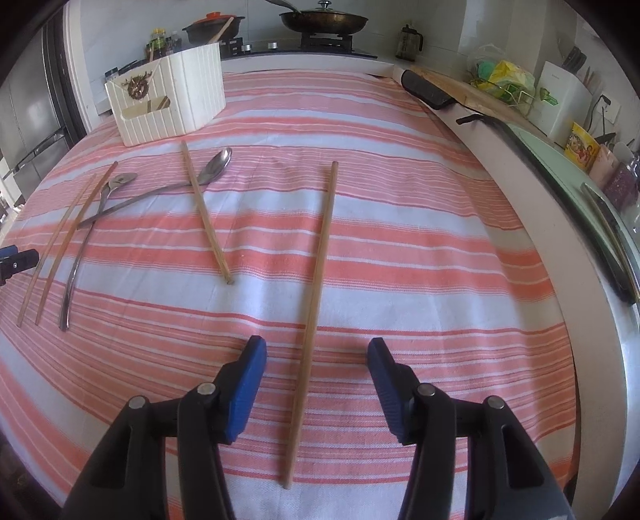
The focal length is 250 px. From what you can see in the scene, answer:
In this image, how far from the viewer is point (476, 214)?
0.19m

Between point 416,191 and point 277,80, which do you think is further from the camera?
point 277,80

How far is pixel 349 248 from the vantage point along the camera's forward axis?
15.8 cm

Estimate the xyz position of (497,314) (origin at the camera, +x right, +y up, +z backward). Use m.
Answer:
(0.123, -0.025, -0.131)

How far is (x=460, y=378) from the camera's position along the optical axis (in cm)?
11.1

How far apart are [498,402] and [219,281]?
0.15 metres

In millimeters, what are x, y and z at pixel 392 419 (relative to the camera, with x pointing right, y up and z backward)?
(27, -50, -73)

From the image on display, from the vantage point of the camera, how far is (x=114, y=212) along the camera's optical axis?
0.18m

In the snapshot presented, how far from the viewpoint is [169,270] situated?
144 mm

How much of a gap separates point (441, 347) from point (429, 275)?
48 millimetres

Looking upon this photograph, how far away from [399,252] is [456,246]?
1.99 inches

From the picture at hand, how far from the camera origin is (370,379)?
0.11 meters

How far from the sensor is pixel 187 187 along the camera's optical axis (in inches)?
7.57

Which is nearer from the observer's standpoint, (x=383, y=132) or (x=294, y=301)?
(x=294, y=301)

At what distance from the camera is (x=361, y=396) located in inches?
4.28

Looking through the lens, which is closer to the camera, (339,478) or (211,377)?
(339,478)

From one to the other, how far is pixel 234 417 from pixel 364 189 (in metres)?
0.18

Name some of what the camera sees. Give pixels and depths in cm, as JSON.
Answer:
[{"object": "wooden chopstick", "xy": [318, 280], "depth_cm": 14.4}, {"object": "dark board", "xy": [427, 94], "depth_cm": 31.9}]
